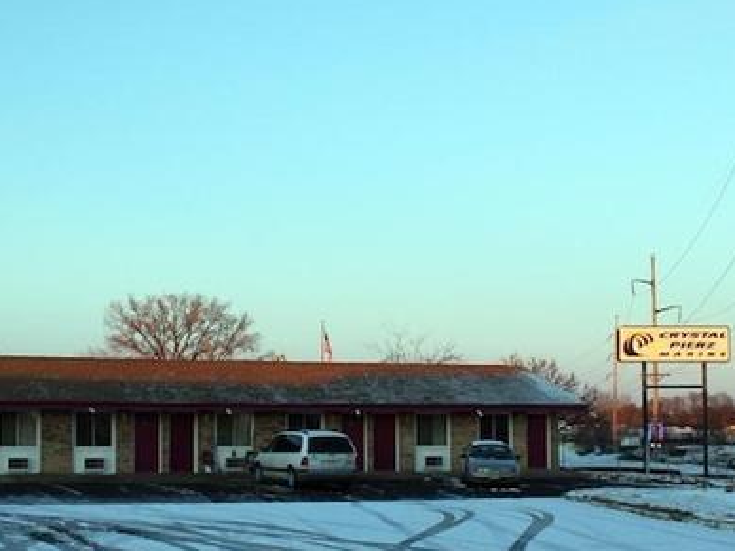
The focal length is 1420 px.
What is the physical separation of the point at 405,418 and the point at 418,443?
1038mm

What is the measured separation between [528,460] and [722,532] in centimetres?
2864

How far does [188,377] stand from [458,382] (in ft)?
32.7

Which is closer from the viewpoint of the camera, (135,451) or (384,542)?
(384,542)

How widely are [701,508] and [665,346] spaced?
3262 centimetres

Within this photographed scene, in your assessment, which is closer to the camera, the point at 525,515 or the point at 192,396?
the point at 525,515

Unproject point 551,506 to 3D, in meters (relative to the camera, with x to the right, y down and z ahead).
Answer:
(4.02, 5.07, 31.40)

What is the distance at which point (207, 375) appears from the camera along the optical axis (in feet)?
167

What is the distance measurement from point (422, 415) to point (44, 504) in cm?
2306

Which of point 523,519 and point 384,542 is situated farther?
point 523,519

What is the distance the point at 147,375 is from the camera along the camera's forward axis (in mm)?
49946

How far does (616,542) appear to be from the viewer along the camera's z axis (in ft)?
71.3

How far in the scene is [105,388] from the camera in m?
47.5

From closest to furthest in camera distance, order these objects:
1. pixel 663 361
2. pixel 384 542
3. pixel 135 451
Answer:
pixel 384 542 → pixel 135 451 → pixel 663 361

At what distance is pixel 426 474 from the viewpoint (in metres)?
50.3

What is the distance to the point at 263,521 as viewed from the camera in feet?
81.8

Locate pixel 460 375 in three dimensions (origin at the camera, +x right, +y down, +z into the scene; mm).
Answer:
(3472, 3768, 53782)

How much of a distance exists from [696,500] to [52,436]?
2373cm

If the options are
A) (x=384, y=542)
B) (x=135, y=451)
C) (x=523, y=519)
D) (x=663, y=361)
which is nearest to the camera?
(x=384, y=542)

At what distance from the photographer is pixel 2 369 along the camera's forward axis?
159 ft

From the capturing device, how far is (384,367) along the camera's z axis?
54.3 m

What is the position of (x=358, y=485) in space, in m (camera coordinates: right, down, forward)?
(-0.30, 6.17, 41.68)

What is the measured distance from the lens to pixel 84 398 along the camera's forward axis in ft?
152
